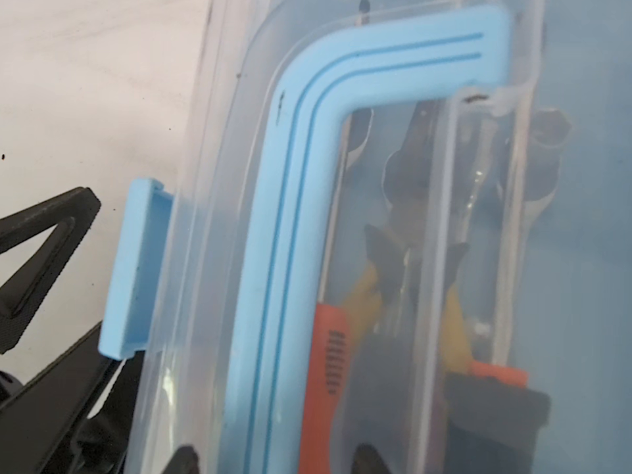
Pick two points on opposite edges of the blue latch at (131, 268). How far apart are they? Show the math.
Physical span ≈ 1.4 cm
Opposite edges: (113, 265), (160, 274)
Span in pixels = √((160 - 113)² + (274 - 265)²) = 48 px
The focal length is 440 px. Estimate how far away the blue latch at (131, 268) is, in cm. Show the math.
Depth = focal length × physical span / span in pixels = 440 × 1.4 / 48 = 12.8 cm
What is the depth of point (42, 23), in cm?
30.8
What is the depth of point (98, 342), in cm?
13.8
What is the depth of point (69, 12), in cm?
30.3
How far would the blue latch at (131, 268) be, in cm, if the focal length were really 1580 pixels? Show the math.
Depth = focal length × physical span / span in pixels = 1580 × 1.4 / 48 = 46.1 cm
